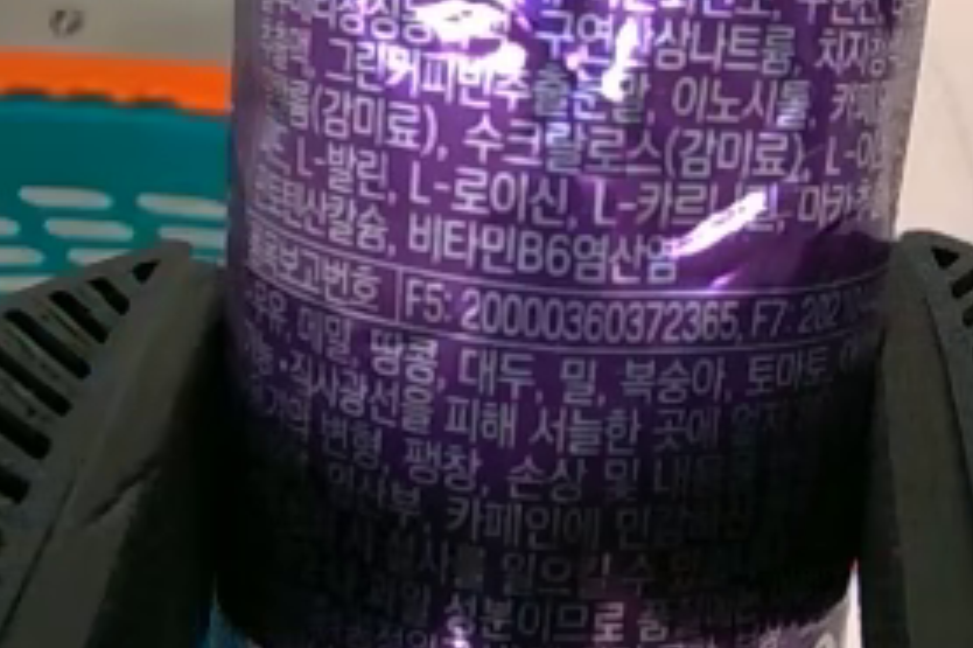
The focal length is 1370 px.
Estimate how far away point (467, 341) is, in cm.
9.4
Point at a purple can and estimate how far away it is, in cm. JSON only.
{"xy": [572, 40], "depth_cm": 9.0}
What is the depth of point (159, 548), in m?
0.094
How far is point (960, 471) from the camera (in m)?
0.092
